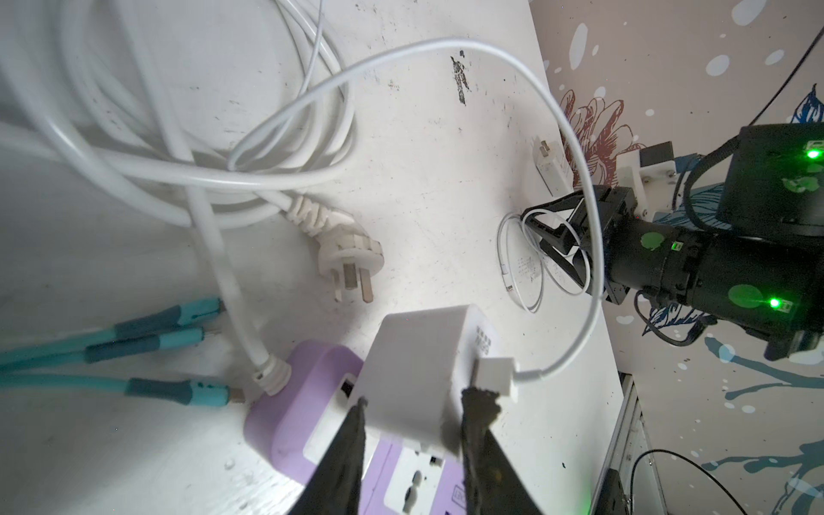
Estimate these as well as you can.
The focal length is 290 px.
If this image had been mistakenly mirrored left-to-right, on which side of the lilac plastic power strip would the white square power adapter appear, left or right? Answer: Left
If the white square power adapter tows the lilac plastic power strip behind it, which way is the pair heading in the image, right or left? Answer: Right
